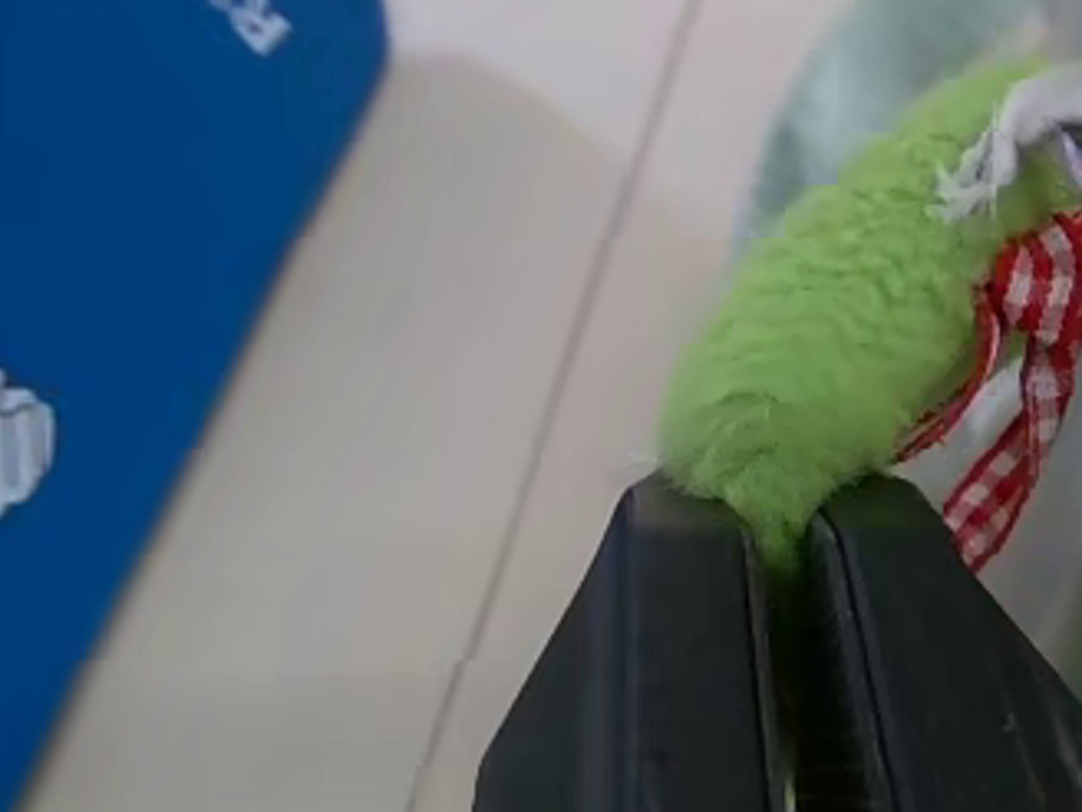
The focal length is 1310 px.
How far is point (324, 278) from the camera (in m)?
0.39
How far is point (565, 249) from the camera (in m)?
0.35
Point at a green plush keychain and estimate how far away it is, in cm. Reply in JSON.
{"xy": [951, 255], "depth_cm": 8.9}
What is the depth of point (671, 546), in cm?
7.6
